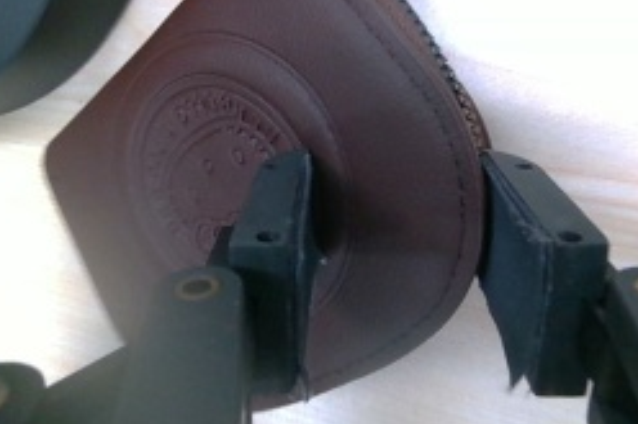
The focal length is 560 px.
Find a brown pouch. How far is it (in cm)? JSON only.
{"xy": [294, 62], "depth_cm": 9.5}
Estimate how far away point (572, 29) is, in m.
0.134
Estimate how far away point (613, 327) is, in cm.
6.8
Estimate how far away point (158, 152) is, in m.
0.114
